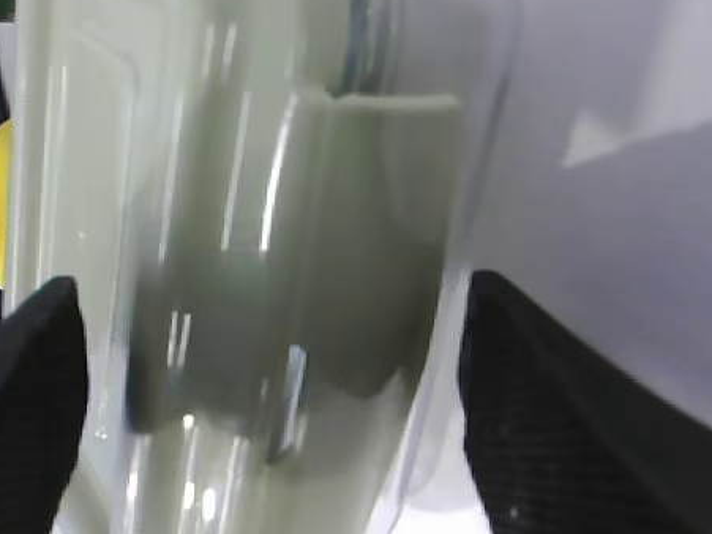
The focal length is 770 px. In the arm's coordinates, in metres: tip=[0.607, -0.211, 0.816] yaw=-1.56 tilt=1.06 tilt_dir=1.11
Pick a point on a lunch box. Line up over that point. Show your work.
Lunch box: at (242, 177)
Going straight down, the gripper lands at: (267, 326)
Offset right in the image: about 0.020 m, ignoring height (the point only appears left of the landing spot because of the viewpoint)
Offset up in the image: about 0.024 m
Image right, in the arm's axes = (cos(yaw), sin(yaw)) = (cos(-1.56), sin(-1.56)) = (0.011, -1.000)
Image up, in the arm's axes = (-sin(yaw), cos(yaw)) = (1.000, 0.011)
Move = offset right * image right + offset up * image up = 0.020 * (0.011, -1.000) + 0.024 * (1.000, 0.011) = (0.024, -0.020) m
New position = tip + move = (0.607, -0.211) + (0.024, -0.020) = (0.631, -0.231) m
Distance to move = sqrt(0.024^2 + (-0.020)^2) = 0.031 m
Already lined up (within 0.02 m)? 0.031 >= 0.02, so no
